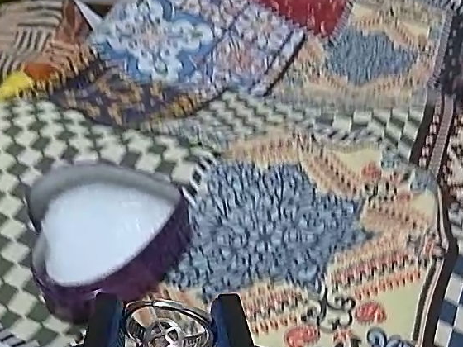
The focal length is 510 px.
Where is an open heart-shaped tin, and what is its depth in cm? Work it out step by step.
Location: (106, 235)
Edges: (32, 246), (191, 234)
Span in pixels = √((191 − 32)² + (246 − 234)²) = 159 px
True span ≈ 9.5 cm
Distance = focal length × true span / span in pixels = 510 × 9.5 / 159 = 30.5 cm
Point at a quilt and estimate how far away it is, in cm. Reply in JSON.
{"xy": [383, 217], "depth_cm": 29.3}
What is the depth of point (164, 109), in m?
0.467
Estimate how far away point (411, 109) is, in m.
0.412
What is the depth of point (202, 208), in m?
0.337
